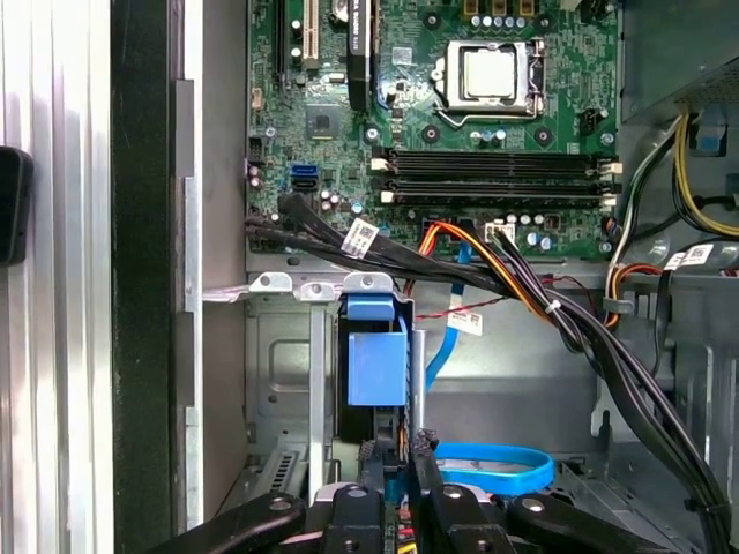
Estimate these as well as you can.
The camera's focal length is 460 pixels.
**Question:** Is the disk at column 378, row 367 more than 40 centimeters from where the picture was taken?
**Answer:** No.

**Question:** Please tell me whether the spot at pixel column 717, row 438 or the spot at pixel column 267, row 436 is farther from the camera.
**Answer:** The spot at pixel column 267, row 436.

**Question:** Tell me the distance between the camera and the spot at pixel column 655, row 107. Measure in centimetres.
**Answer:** About 28.4 centimeters.

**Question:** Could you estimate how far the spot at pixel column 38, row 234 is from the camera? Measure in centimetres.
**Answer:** About 31.5 centimeters.

